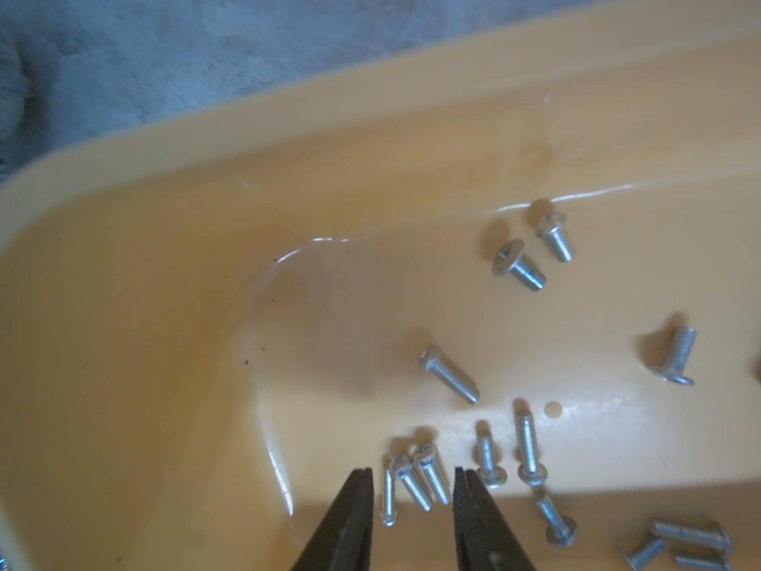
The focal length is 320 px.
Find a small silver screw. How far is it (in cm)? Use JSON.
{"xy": [435, 363], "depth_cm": 10.5}
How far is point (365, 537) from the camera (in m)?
0.081
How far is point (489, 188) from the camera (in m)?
0.089
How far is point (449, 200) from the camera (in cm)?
9.1
